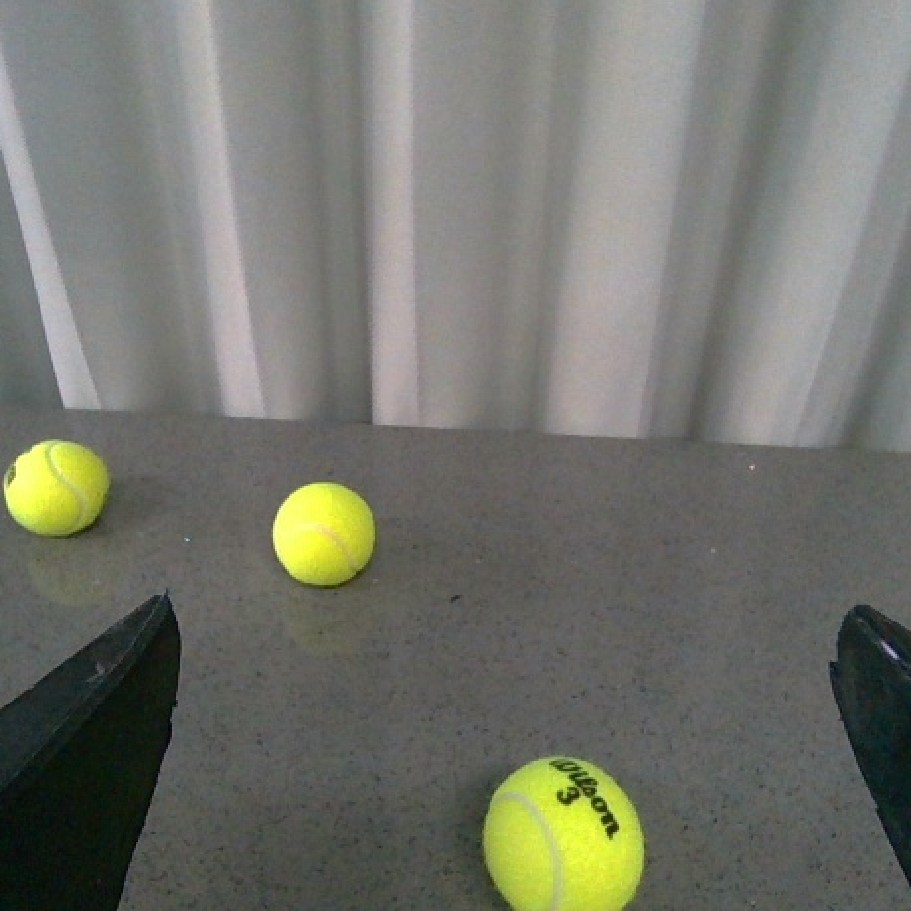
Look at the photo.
Along the hand's own axes, what displacement gets it to the ball seen at x=562, y=836?
(A) 45 millimeters left, 226 millimeters down, 119 millimeters forward (B) 45 millimeters right, 226 millimeters up, 119 millimeters forward (C) 45 millimeters left, 226 millimeters up, 119 millimeters forward (D) 45 millimeters right, 226 millimeters down, 119 millimeters forward

D

